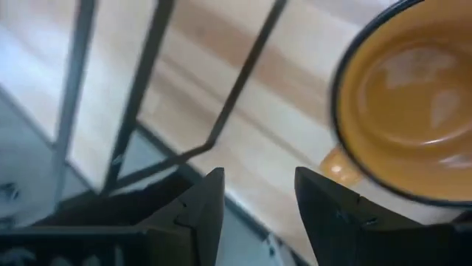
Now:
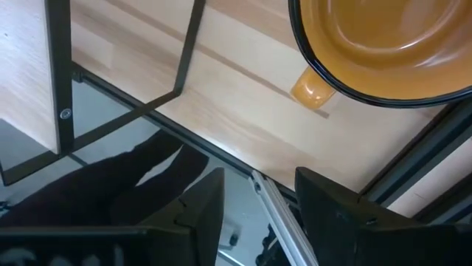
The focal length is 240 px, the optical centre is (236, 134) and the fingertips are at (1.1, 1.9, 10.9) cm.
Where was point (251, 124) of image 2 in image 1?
[273, 186]
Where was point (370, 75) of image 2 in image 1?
[395, 167]
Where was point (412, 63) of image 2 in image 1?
[432, 160]
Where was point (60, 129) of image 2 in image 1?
[109, 173]
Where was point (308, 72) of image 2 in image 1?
[337, 152]
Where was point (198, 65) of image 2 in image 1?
[231, 124]
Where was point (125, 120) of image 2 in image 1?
[159, 167]
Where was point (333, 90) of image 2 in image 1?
[360, 175]
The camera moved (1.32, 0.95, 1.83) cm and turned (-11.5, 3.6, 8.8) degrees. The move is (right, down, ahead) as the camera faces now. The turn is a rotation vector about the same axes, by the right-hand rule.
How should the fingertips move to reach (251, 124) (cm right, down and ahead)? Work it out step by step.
Match in image 1: (273, 186)
Lens distortion: small
Corrected for the turn = (273, 186) rotated by (11.5, -3.6, -8.8) degrees = (261, 132)
Disparity in x = 261 - 251 = 10 px
Pixels from centre = 261 - 236 = 25 px
Depth = (focal length * move right - pixels from centre * move ahead) / disparity = (240 * 1.32 - 25 * 1.83) / 10 = (316.8 - 45.75) / 10 = 271.05 / 10 = 27.1 cm
Right of the camera = (x - centre x) * depth / focal length = (251 - 236) * 27.1 / 240 = 1.7 cm
Down from the camera = (y - centre y) * depth / focal length = (124 - 134) * 27.1 / 240 = -1.1 cm
From the fingertips = (right, down, depth) - fingertips = (1.7, -1.1, 27.1) - (1.1, 1.9, 10.9) = (0.6, -3.0, 16.2) cm
Would the fingertips close on that exact spot? no
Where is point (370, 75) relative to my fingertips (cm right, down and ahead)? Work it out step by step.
Match in image 1: (395, 167)
Lens distortion: small
Corrected for the turn = (395, 167) rotated by (11.5, -3.6, -8.8) degrees = (374, 96)
Disparity in y = 96 - 75 = 21 px
Pixels from centre = 96 - 134 = -38 px
Depth = (focal length * move down - pixels from centre * move ahead) / disparity = (240 * 0.95 - (-38) * 1.83) / 21 = (228 - (-69.54)) / 21 = 297.54 / 21 = 14.2 cm
Right of the camera = (x - centre x) * depth / focal length = (370 - 236) * 14.2 / 240 = 7.9 cm
Down from the camera = (y - centre y) * depth / focal length = (75 - 134) * 14.2 / 240 = -3.5 cm
From the fingertips = (right, down, depth) - fingertips = (7.9, -3.5, 14.2) - (1.1, 1.9, 10.9) = (6.8, -5.4, 3.3) cm
Would the fingertips close on that exact spot? no
